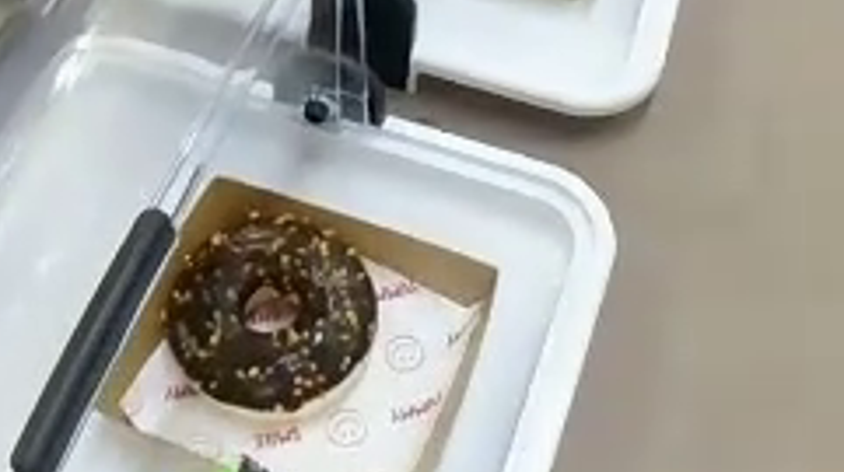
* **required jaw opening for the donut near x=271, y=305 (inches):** 3.6
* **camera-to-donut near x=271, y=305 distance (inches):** 21.6
